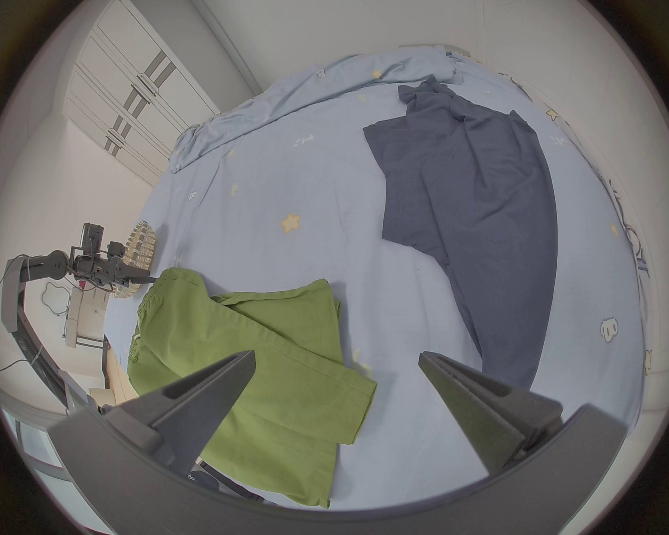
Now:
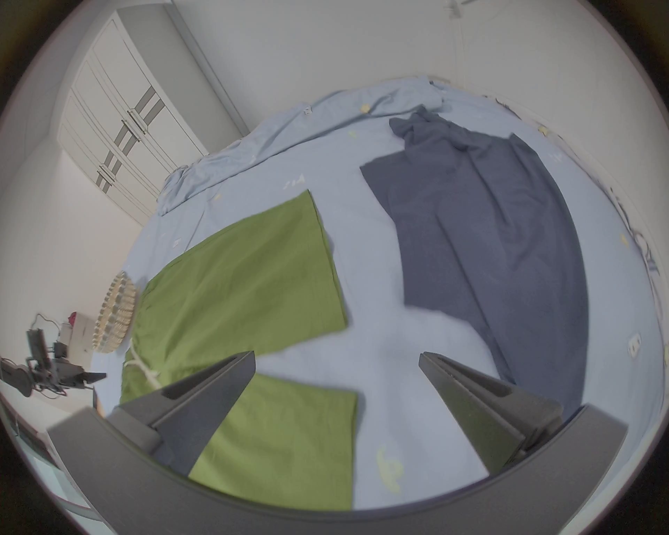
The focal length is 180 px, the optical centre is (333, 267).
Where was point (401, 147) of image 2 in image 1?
[403, 113]
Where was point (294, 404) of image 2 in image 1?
[290, 310]
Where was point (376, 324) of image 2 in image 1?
[359, 251]
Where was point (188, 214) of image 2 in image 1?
[203, 169]
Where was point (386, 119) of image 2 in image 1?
[395, 86]
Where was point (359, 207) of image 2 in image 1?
[358, 162]
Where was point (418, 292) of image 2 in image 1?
[394, 229]
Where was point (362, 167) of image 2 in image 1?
[365, 129]
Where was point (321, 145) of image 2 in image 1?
[331, 107]
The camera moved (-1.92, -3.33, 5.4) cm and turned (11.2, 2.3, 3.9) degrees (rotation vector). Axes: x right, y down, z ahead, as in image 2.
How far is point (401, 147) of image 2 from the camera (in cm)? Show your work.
In image 1: (403, 113)
Lens distortion: too large to triangulate
Depth by eye ≈ 31.4 cm
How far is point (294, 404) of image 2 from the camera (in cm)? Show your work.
In image 1: (290, 310)
Lens distortion: too large to triangulate
Depth by eye ≈ 14.2 cm
